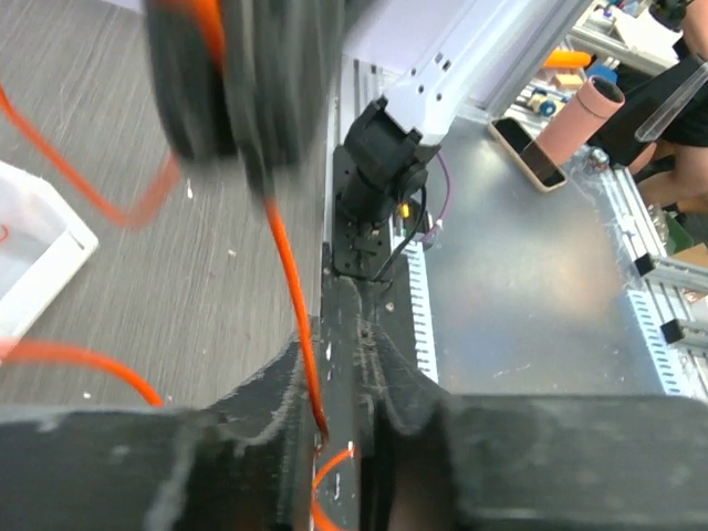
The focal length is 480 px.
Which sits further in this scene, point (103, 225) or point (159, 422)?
point (103, 225)

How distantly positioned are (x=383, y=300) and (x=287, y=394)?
0.445m

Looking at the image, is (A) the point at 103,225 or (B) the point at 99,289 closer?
(B) the point at 99,289

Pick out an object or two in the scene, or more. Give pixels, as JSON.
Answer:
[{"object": "orange cable", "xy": [285, 266]}]

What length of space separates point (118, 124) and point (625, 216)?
2.539ft

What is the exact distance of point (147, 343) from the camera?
41.2 centimetres

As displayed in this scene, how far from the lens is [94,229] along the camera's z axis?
0.449 m

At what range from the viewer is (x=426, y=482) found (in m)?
0.047

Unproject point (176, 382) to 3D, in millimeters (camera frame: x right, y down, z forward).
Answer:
(-151, 99, 404)

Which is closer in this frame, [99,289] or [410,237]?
[99,289]

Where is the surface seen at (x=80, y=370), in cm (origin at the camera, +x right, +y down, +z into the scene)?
(-22.1, 8.4, 38.1)

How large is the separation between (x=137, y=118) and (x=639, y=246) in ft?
2.495

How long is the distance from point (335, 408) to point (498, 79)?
2.003 ft

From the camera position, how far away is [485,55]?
1.346 feet

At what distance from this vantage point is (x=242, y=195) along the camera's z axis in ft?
1.761

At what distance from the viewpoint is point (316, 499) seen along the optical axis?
0.395 meters

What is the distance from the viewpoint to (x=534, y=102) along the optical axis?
87.9cm

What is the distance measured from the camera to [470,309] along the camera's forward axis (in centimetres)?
56.8
